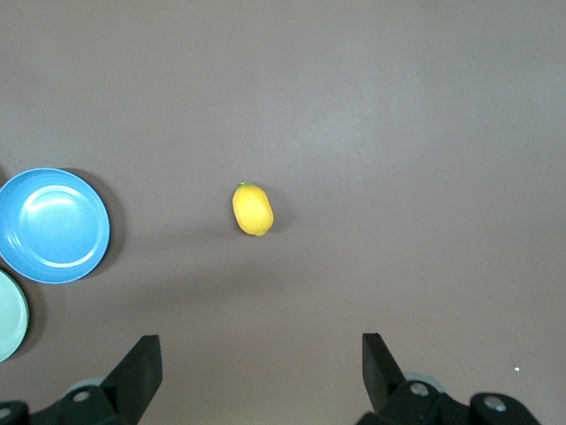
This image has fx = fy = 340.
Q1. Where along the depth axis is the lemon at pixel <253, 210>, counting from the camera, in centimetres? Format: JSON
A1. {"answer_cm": 54.0}

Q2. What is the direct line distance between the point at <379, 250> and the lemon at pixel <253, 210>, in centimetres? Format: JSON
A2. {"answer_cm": 23.7}

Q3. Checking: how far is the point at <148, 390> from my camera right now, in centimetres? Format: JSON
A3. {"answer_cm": 13.4}

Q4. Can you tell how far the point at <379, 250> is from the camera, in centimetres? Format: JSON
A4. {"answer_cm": 60.5}

